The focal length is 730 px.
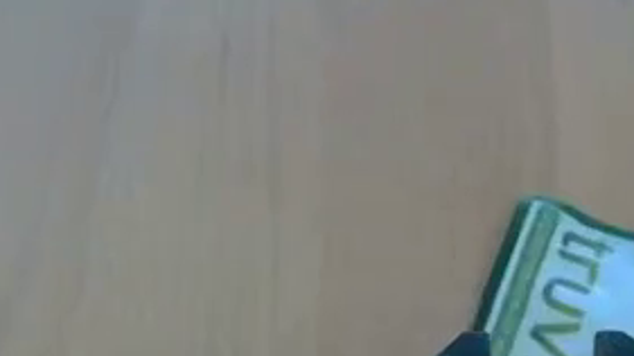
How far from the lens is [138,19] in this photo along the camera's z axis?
17.6cm

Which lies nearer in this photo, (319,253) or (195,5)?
(319,253)

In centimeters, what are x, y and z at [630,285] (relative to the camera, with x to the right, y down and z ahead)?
(5.9, 2.0, 12.9)

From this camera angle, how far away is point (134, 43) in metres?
0.173

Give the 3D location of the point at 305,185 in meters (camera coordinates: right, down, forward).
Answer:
(-0.002, 0.002, 0.151)

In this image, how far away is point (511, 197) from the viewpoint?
0.143 m

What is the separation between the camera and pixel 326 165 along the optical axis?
0.152 m

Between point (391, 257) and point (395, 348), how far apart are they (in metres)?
0.018

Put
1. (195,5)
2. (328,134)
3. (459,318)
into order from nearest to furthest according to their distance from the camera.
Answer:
(459,318) < (328,134) < (195,5)

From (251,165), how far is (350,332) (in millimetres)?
41

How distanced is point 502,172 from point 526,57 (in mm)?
29

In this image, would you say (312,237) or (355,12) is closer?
(312,237)

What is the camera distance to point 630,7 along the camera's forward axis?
0.523 ft

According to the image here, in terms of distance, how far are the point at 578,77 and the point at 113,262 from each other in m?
0.102

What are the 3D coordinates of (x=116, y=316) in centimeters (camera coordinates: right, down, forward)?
(-3.7, 2.6, 14.4)

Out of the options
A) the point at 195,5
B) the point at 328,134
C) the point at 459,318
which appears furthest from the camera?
the point at 195,5

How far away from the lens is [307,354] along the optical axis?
13.5 centimetres

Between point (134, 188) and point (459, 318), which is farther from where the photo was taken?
point (134, 188)

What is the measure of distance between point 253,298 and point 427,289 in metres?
0.033

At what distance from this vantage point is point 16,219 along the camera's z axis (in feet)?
0.514

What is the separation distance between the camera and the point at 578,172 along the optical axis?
14.3 centimetres

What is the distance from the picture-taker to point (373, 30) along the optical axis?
0.166 m
